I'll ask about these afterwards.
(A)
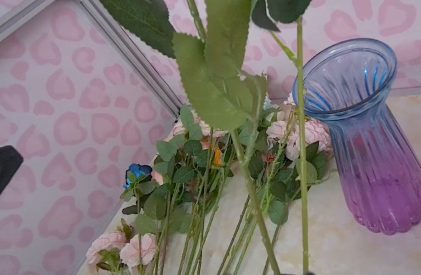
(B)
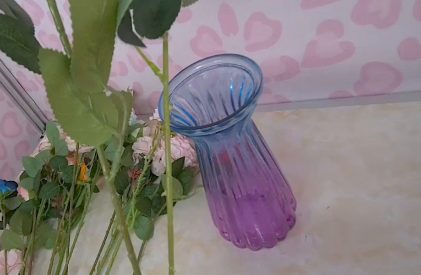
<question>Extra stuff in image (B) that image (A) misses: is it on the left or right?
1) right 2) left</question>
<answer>1)</answer>
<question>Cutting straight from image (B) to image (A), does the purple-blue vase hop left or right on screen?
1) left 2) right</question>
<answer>2)</answer>
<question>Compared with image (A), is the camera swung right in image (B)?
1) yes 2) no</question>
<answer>1)</answer>
